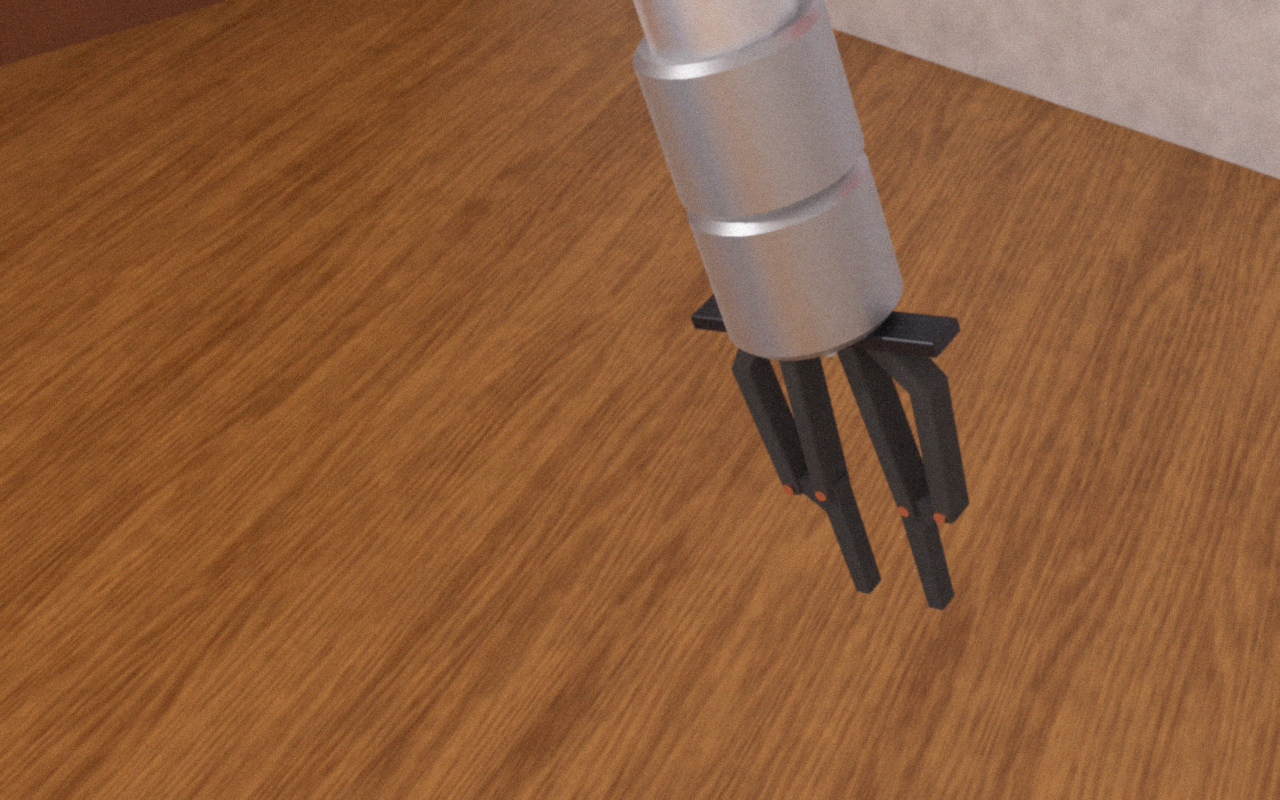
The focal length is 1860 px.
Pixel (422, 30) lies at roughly 3.61 m from the camera.
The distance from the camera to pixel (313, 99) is 3.34 m.
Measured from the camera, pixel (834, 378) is 2.37 m away.
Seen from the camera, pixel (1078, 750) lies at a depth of 1.76 m.
